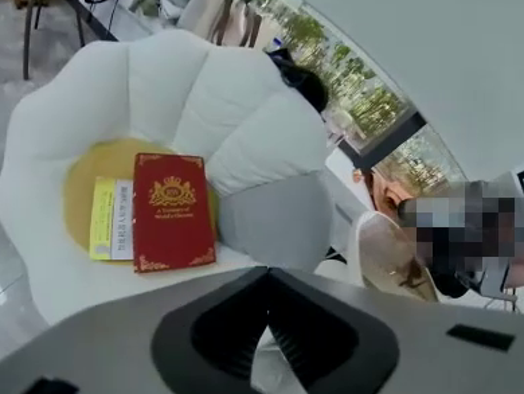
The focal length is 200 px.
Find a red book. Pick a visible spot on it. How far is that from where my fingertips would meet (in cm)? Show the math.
Where the fingertips would meet: at (279, 267), depth: about 11.0 cm
Red book: at (173, 234), depth: about 41.0 cm
Ahead = object depth - fingertip depth = 41.0 - 11.0 = 30.0 cm
Right of the fingertips: about -20.6 cm
Down from the fingertips: about 7.9 cm
Total distance = sqrt(ahead^2 + right^2 + down^2) = sqrt(30.0^2 + (-20.6)^2 + 7.9^2) = 37.2 cm
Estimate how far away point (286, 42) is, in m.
0.994
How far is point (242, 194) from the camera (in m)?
0.551
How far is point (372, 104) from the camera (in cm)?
97.2
